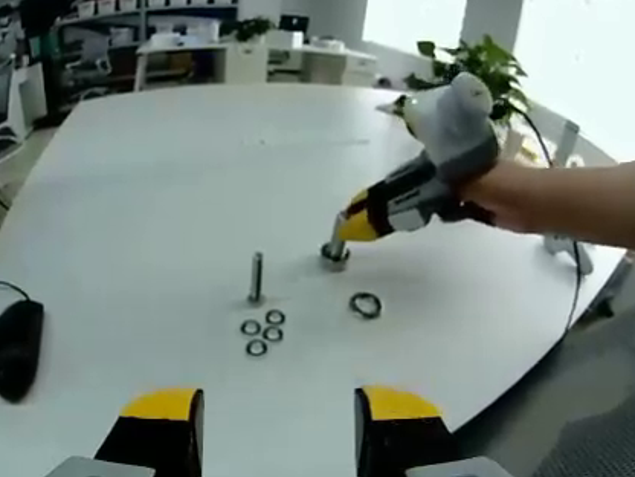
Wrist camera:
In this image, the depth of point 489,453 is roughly 22 cm.
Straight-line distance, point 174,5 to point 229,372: 540 cm.
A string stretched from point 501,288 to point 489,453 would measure 24 cm.
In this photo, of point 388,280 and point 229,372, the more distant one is point 388,280.
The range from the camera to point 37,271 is 28 cm.
